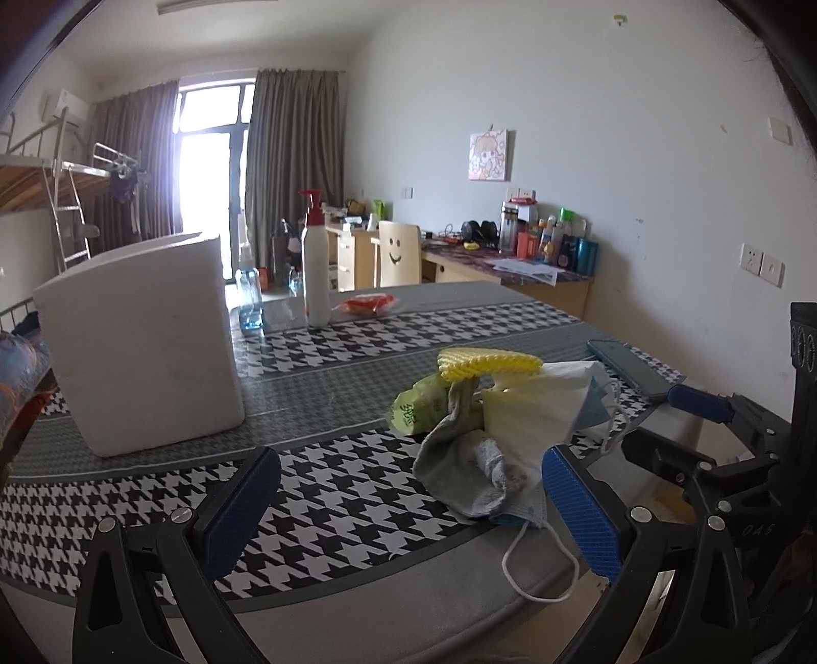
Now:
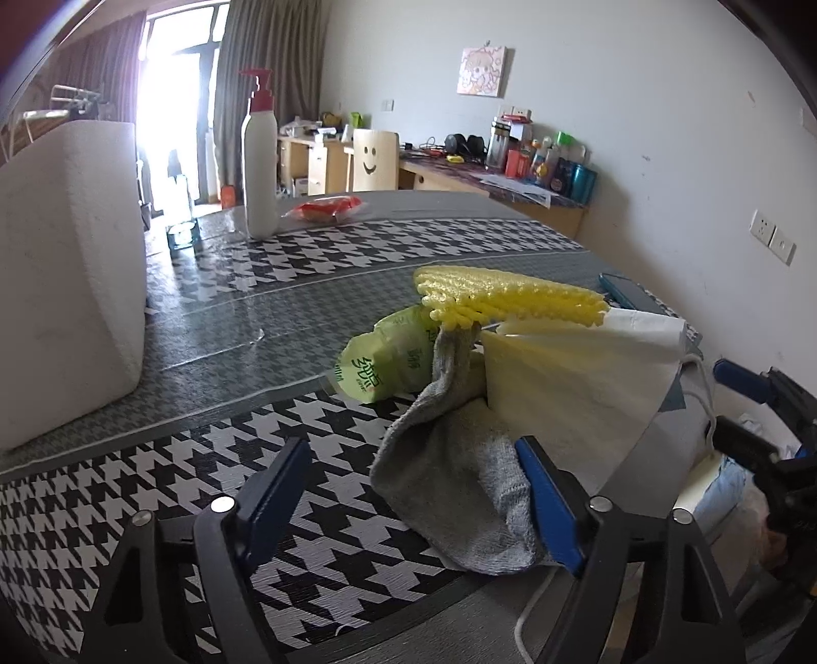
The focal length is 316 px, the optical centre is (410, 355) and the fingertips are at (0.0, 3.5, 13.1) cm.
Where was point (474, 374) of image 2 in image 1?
[475, 415]
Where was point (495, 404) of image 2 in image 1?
[488, 428]
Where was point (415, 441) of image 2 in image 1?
[440, 453]
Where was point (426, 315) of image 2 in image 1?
[441, 377]
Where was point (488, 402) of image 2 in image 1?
[484, 429]
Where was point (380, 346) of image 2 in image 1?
[417, 397]
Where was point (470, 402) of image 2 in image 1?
[473, 430]
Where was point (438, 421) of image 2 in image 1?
[453, 440]
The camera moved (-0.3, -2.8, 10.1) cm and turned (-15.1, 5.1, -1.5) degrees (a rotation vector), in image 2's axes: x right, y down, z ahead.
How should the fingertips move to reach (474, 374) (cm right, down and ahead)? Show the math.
In image 1: (475, 415)
Lens distortion: small
With the camera's turn undone = (475, 415) rotated by (15.1, -5.1, 1.5) degrees = (445, 332)
Parallax in y = 332 - 374 = -42 px
Pixels from centre = 332 - 355 = -23 px
Depth = (focal length * move down - pixels from centre * move ahead) / parallax = (316 * (-2.8) - (-23) * 10.1) / (-42) = (-884.8 - (-232.3)) / (-42) = -652.5 / (-42) = 15.5 cm
Right of the camera = (x - centre x) * depth / focal length = (474 - 410) * 15.5 / 316 = 3.1 cm
Down from the camera = (y - centre y) * depth / focal length = (374 - 355) * 15.5 / 316 = 0.9 cm
From the fingertips = (right, down, depth) - fingertips = (3.1, 0.9, 15.5) - (0.0, 3.5, 13.1) = (3.1, -2.6, 2.4) cm
Between the fingers? no
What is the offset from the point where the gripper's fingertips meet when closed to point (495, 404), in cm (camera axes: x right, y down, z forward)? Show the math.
In image 1: (488, 428)
Lens distortion: too large to triangulate
Estimated depth ≈ 14.8 cm
Right of the camera ≈ 4.1 cm
Down from the camera ≈ 2.4 cm
From the fingertips = (right, down, depth) - fingertips = (4.1, 2.4, 14.8) - (0.0, 3.5, 13.1) = (4.1, -1.1, 1.7) cm
Between the fingers? no
